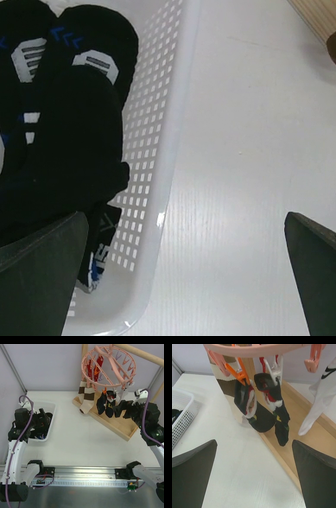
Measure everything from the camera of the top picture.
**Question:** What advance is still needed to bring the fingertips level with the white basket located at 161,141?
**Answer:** The white basket located at 161,141: 10.6 cm.

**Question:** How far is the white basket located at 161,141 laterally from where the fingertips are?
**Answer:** Just about 2.0 cm to the left.

